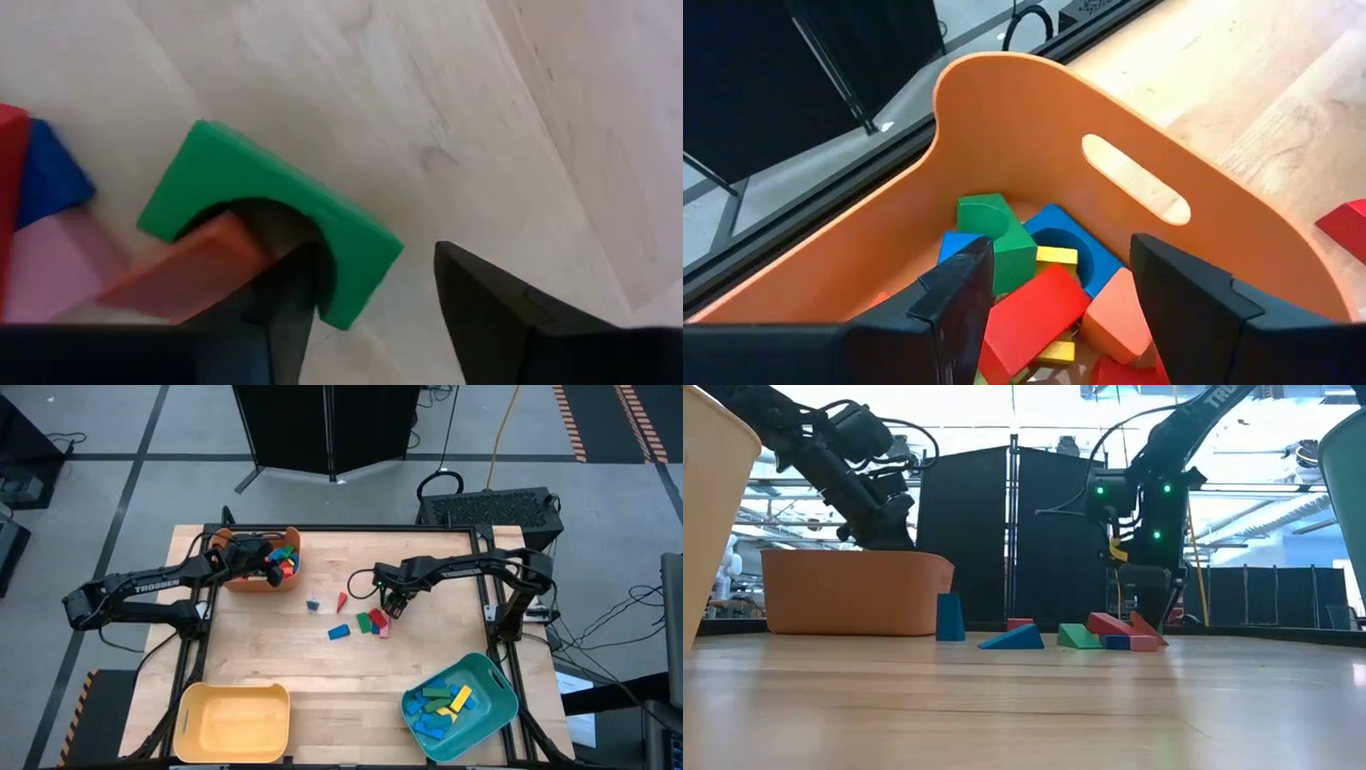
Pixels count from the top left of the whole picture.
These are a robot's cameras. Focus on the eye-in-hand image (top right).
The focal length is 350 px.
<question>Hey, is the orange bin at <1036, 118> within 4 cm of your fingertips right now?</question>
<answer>Nope.</answer>
